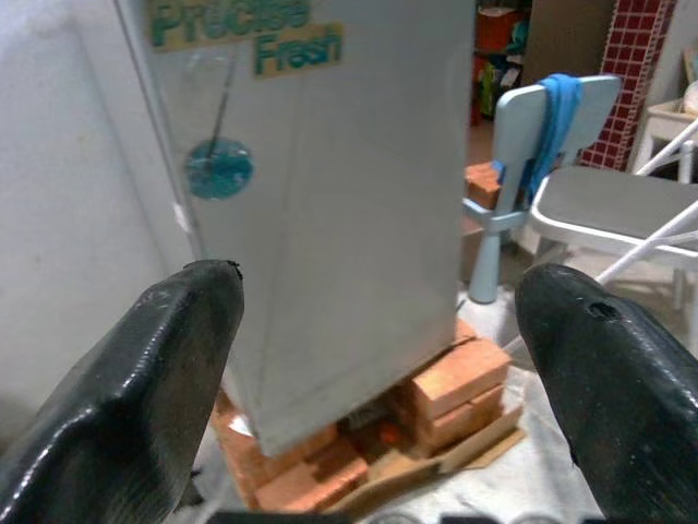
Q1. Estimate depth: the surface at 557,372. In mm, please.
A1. 85 millimetres

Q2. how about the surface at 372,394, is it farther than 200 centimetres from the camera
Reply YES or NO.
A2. NO

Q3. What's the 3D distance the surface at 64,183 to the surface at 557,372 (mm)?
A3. 1003 millimetres

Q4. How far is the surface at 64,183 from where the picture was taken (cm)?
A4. 86.3 centimetres

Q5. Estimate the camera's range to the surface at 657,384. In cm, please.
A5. 6.1 centimetres

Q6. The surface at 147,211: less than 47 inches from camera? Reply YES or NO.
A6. YES

